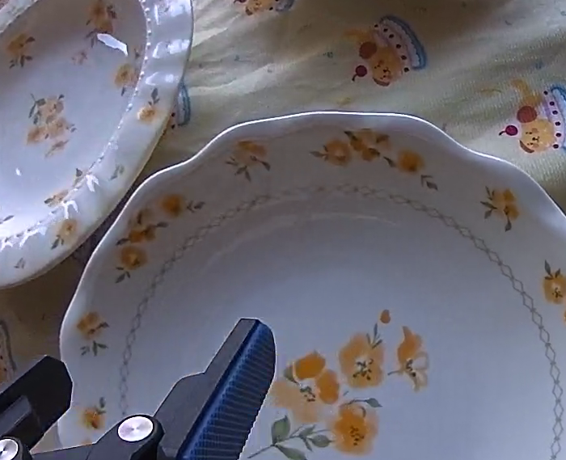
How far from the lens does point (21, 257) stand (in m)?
0.209

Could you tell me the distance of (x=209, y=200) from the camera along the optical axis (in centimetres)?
19.7

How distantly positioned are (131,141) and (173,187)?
0.111ft

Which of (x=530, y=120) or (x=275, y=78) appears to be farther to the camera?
(x=275, y=78)

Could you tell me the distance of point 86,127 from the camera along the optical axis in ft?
0.835

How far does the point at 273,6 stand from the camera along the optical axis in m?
0.250

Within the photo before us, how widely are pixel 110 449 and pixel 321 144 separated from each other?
0.133 metres

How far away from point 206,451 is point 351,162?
4.90 inches

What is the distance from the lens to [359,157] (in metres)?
0.181

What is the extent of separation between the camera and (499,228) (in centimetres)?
16.0

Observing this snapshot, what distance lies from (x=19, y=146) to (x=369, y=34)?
0.697ft

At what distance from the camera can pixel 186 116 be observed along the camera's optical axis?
242mm

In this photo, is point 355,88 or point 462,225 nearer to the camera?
point 462,225

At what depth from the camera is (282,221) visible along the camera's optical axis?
0.647 feet

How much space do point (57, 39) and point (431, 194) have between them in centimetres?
25.4

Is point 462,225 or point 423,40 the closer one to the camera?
point 462,225

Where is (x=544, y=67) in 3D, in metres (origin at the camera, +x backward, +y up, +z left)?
(-0.194, 0.074, -0.115)

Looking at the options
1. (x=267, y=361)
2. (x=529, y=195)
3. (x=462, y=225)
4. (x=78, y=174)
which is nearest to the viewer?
(x=267, y=361)

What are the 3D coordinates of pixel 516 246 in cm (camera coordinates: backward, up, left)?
(-15.7, -0.7, -7.9)

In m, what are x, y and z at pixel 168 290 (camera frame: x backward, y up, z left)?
(-0.202, -0.025, 0.048)

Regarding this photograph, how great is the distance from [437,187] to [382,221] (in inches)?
1.00

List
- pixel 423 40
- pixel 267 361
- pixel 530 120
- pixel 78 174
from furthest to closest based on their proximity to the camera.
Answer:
pixel 78 174 > pixel 423 40 > pixel 530 120 > pixel 267 361

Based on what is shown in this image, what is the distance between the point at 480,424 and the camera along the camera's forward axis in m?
0.157
